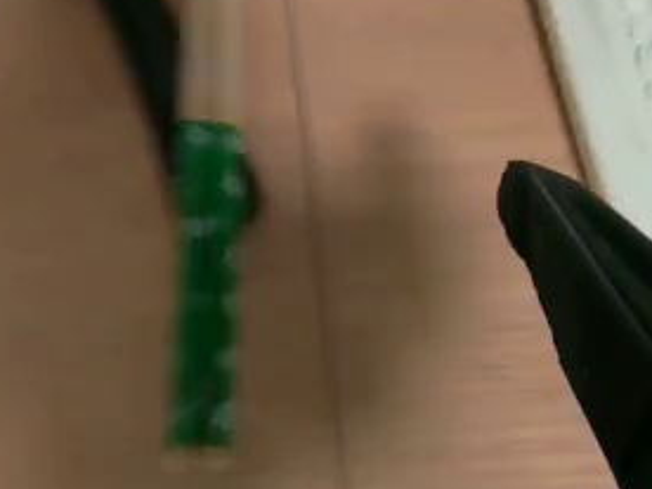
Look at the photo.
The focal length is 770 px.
Q1. Depth of the surface at (17, 3) from the viewer?
A1. 22.1 centimetres

Q2. Find the distance between the surface at (553, 10) and the camera.
A2. 22.2 centimetres

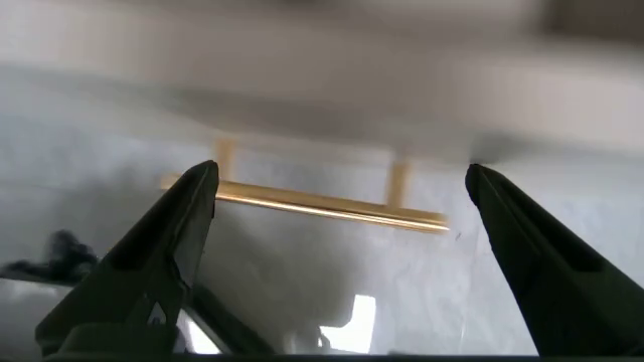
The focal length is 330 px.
Q3. Depth of the surface at (345, 307) from the viewer?
A3. 57.8 centimetres

Q4. Find the distance between the surface at (41, 189) and the camera.
A4. 61.0 centimetres

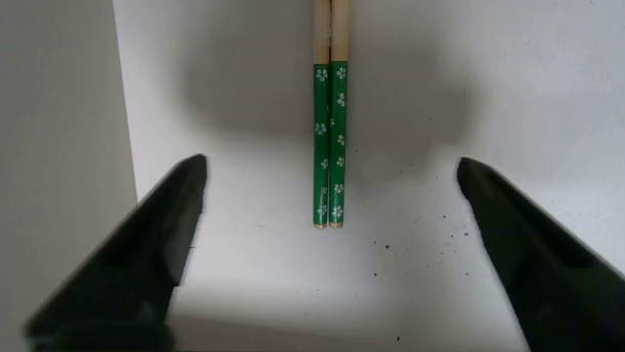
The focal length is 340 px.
Q5. Depth of the white drawer @ (526, 82) from the viewer?
A5. 13.5 centimetres

Q6. Find the distance between the surface at (170, 119) and the camera.
A6. 15.4 centimetres

